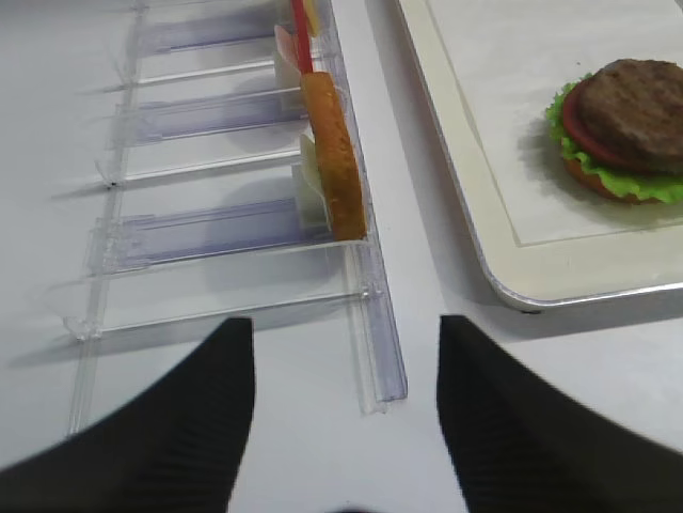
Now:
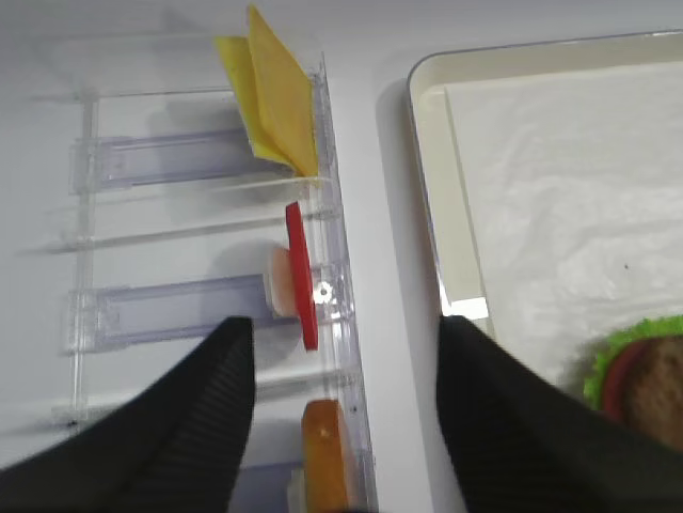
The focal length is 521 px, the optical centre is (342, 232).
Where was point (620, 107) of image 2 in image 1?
out of view
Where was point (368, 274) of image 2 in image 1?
[362, 87]
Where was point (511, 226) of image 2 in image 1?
[479, 49]
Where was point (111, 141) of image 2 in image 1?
[157, 28]
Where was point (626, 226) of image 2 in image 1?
[575, 41]
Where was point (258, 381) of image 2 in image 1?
[270, 156]
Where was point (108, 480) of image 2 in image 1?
on the gripper
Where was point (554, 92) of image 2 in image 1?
out of view
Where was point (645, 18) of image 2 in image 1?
out of view
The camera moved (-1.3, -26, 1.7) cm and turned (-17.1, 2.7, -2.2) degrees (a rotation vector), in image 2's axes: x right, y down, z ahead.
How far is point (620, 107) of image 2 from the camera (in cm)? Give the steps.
Same point in image 1: out of view, so can't triangulate
Depth ≈ 38.0 cm
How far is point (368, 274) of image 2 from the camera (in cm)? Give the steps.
Same point in image 1: (362, 87)
Lens distortion: small
With the camera's turn undone = (362, 87) rotated by (17.1, -2.7, 2.2) degrees = (348, -101)
Parallax in y = -101 - 274 = -375 px
Pixels from centre = -101 - 232 = -333 px
Depth = (focal length × move down - pixels from centre × move ahead) / parallax = (521 × (-26) - (-333) × 1.7) / (-375) = (-13546 - (-566.1)) / (-375) = -12979.9 / (-375) = 34.6 cm
